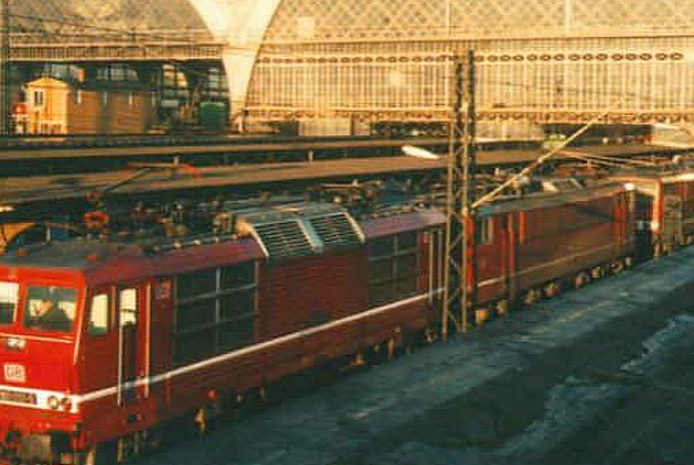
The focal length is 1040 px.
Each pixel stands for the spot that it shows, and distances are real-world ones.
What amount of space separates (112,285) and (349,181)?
27601 millimetres

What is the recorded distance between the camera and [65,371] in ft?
53.2

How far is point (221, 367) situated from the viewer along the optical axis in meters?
19.3

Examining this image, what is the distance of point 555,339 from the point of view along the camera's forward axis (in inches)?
1068

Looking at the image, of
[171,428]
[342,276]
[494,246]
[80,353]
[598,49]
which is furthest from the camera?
[598,49]

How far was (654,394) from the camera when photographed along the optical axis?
21883mm

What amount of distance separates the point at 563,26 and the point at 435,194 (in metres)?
53.3

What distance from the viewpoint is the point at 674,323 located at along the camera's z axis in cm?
2984

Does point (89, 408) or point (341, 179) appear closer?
point (89, 408)

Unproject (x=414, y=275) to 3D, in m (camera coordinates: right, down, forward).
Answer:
(1.69, 1.09, 26.25)

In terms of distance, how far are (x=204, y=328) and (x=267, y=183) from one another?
58.7 feet

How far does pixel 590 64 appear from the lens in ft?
257

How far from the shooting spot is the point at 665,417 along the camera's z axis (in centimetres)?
2023

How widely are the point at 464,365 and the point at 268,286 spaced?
20.0 ft

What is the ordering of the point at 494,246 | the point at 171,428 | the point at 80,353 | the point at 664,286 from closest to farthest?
the point at 80,353
the point at 171,428
the point at 494,246
the point at 664,286

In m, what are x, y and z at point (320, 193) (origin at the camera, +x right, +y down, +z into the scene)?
(-0.66, -0.99, 26.25)

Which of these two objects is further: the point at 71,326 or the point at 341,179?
the point at 341,179

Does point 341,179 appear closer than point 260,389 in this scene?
No

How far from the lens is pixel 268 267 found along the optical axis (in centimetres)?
2030

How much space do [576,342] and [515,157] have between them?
1330 inches

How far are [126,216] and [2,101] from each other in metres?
45.2

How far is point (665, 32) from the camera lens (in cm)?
7526

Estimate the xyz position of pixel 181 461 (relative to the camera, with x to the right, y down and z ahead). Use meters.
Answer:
(-2.74, 3.79, 17.25)
